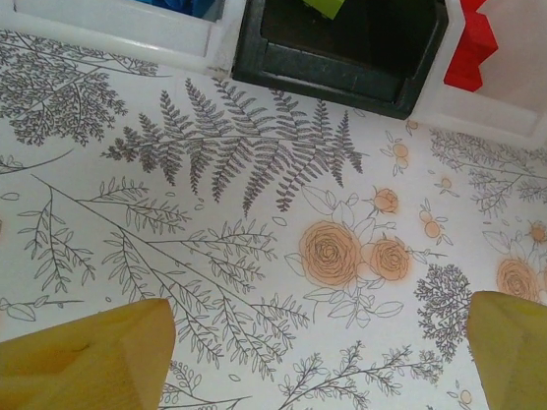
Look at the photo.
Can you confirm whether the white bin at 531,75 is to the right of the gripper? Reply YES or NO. YES
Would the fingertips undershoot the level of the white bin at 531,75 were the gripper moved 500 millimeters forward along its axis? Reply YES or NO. NO
